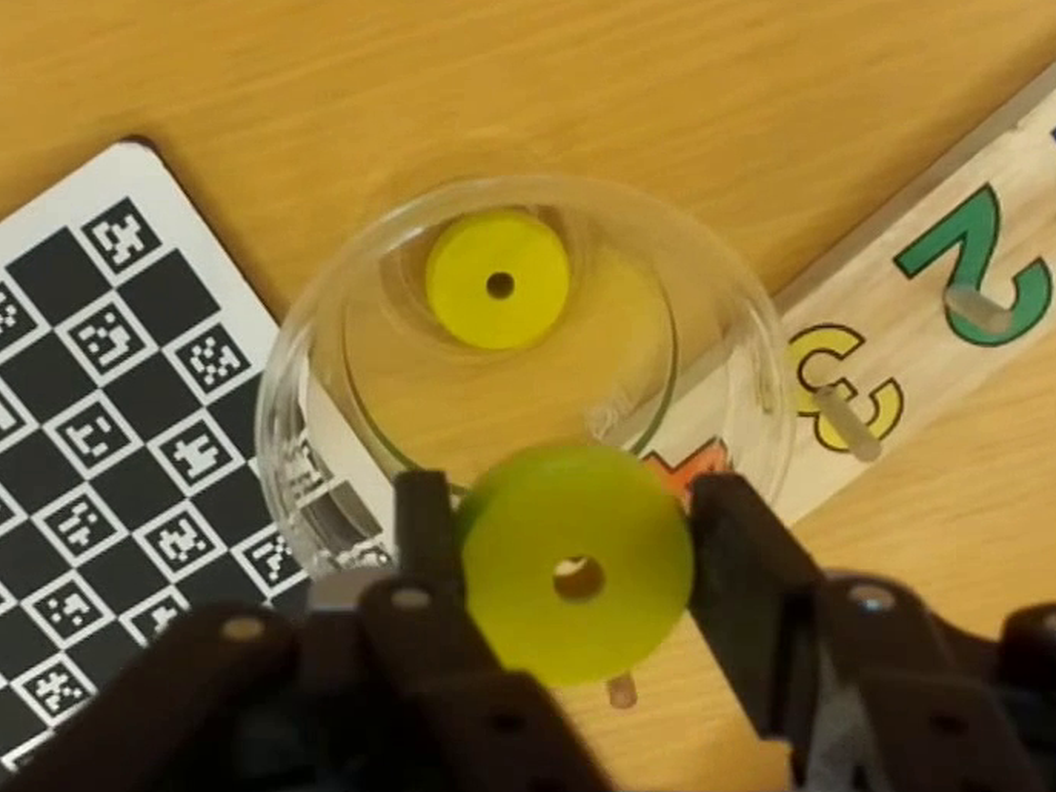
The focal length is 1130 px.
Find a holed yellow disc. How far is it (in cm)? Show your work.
Location: (567, 517)
Opposite edges: (562, 445), (594, 681)
Apparent size = sqrt((594 - 562)^2 + (681 - 445)^2) = 238 px
Actual size ≈ 3.6 cm
Distance from the camera = focal length * actual size / apparent size = 1130 * 3.6 / 238 = 17.1 cm
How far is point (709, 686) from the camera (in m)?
0.356
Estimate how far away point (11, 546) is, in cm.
31.9
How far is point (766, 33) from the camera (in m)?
0.274
